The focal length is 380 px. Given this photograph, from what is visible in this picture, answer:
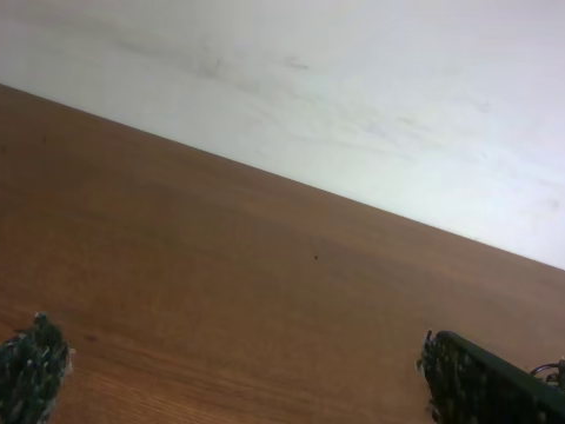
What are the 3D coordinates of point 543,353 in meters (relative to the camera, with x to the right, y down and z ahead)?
(0.288, 0.158, 0.443)

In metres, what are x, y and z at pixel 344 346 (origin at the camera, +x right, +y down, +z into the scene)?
(0.055, 0.122, 0.350)

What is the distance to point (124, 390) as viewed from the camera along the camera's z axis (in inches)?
9.68

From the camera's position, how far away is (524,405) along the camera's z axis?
70 millimetres

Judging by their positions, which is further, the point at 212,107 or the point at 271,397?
the point at 212,107

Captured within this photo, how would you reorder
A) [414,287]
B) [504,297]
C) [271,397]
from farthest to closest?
1. [504,297]
2. [414,287]
3. [271,397]

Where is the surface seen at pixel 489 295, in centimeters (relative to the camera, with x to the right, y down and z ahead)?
(26.9, 10.9, 51.8)

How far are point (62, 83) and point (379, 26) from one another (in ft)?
1.626

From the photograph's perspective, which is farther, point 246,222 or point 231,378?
point 246,222

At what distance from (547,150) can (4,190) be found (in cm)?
71.3

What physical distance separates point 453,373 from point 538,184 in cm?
63.3

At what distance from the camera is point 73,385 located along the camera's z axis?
0.777ft

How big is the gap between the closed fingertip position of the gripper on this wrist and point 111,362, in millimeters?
212

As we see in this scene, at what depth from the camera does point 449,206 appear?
25.13 inches

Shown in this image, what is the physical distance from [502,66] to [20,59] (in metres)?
0.723

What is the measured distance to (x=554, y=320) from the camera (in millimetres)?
514

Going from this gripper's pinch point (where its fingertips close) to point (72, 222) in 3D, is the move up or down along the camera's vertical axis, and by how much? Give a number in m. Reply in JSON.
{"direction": "up", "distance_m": 0.024}

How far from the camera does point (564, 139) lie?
1.892ft

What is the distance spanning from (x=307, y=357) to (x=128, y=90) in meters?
0.493

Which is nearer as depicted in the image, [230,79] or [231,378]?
[231,378]

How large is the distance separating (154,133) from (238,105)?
0.493ft

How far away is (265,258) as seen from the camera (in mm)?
425

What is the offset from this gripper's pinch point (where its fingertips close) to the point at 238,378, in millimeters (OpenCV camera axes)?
(-25, 91, 189)

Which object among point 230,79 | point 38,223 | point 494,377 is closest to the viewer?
point 494,377

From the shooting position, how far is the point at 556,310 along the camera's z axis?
21.23 inches

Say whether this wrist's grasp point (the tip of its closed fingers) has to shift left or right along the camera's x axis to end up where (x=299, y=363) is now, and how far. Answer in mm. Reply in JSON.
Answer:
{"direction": "right", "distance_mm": 22}

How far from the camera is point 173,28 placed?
0.546 m
